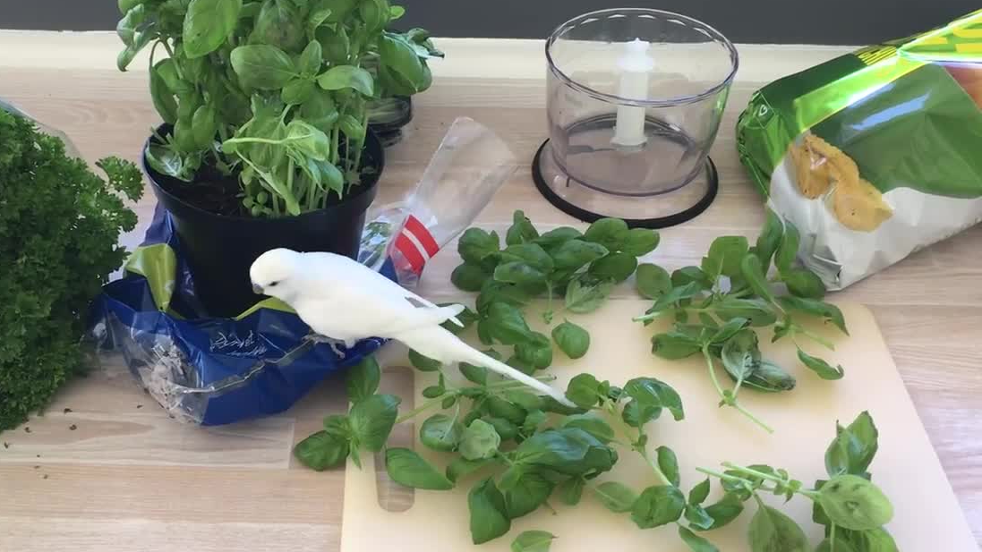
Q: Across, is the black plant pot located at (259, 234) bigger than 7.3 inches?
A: No.
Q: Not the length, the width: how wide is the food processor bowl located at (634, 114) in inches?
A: 4.5 inches.
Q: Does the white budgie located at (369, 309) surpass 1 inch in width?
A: Yes.
